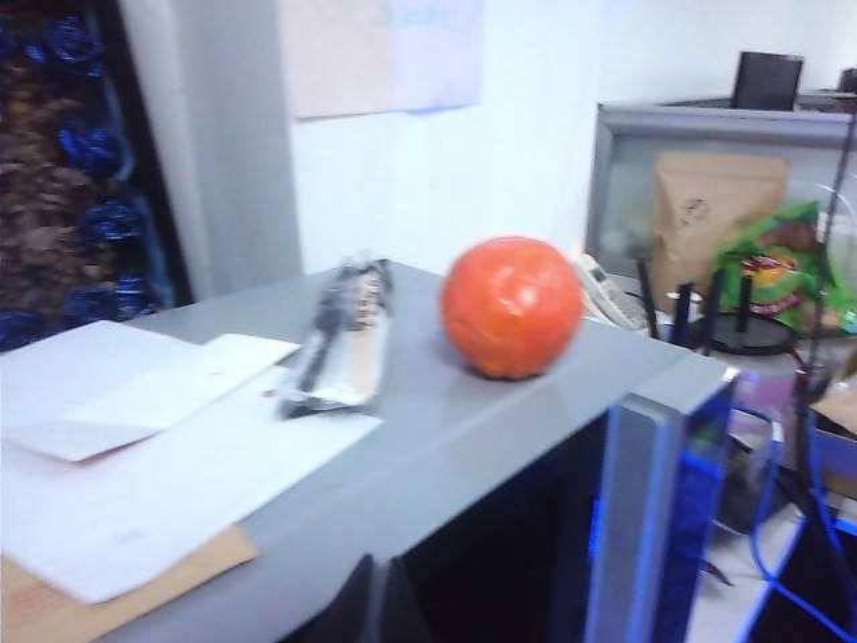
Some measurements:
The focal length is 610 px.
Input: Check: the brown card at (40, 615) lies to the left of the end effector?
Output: yes
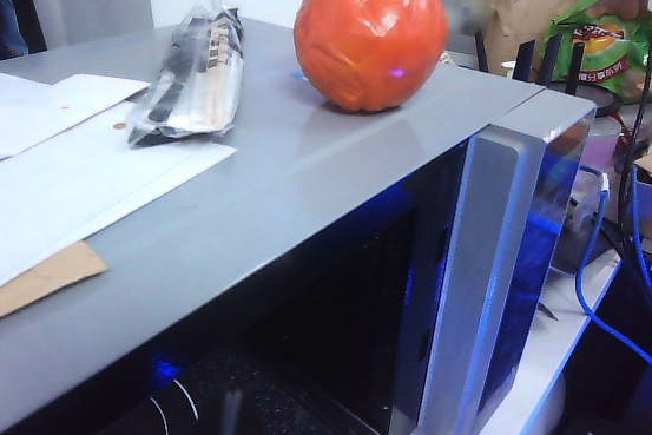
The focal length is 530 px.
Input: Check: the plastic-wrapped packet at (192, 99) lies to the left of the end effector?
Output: yes
